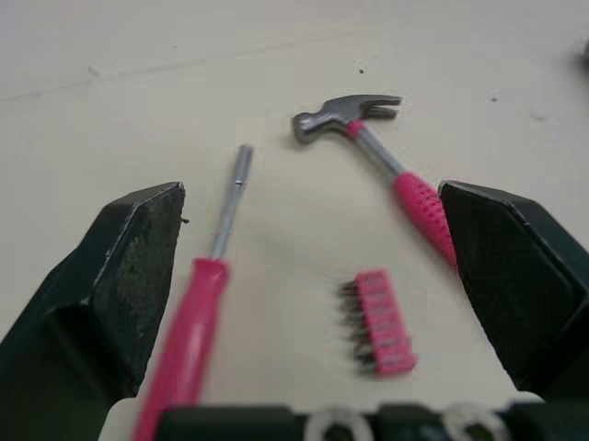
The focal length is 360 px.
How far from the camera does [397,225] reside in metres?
0.204

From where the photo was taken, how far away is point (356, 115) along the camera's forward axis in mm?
253

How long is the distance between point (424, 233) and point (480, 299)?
0.125 meters

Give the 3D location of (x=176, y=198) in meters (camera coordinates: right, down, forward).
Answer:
(-0.031, -0.006, 0.094)

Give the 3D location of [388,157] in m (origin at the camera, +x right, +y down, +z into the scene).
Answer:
(0.060, -0.041, 0.231)

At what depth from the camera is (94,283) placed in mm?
56

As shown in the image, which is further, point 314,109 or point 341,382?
point 314,109

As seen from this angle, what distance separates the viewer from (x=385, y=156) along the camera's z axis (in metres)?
0.231

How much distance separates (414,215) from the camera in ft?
0.663

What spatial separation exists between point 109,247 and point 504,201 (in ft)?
0.248

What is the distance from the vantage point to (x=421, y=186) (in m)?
0.210

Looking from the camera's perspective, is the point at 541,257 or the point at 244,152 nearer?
the point at 541,257

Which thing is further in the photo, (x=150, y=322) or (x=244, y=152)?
(x=244, y=152)

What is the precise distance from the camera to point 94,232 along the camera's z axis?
0.212ft

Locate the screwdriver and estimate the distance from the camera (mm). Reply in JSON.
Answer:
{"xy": [198, 313], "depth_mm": 163}

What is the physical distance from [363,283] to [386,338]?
0.099 feet

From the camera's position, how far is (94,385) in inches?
2.39

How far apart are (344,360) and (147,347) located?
0.106 metres
